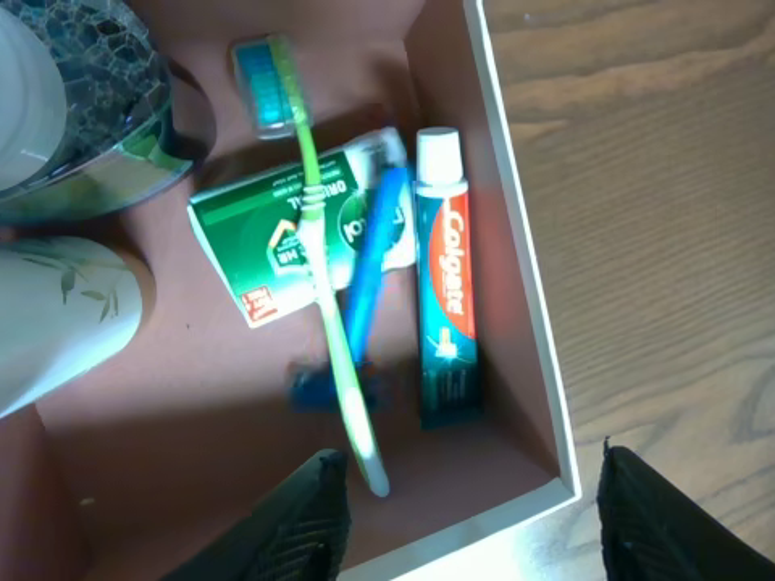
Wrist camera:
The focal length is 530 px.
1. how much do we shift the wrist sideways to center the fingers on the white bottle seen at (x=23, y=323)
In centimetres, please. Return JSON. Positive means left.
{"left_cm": 10.8}
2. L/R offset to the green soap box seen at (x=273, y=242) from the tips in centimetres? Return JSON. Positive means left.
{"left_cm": 7.4}
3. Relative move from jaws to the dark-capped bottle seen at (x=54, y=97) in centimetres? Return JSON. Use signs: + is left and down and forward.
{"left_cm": 8.6, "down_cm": -6.1, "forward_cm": 4.6}
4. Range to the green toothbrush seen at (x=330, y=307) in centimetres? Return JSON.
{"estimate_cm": 20.7}
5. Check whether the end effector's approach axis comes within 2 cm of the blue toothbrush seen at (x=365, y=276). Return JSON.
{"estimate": false}
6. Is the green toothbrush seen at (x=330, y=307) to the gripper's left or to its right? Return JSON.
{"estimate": "left"}
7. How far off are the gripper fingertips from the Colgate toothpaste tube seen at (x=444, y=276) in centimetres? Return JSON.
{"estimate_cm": 13.1}
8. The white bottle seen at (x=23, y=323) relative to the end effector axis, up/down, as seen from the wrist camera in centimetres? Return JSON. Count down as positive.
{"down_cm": -0.8}
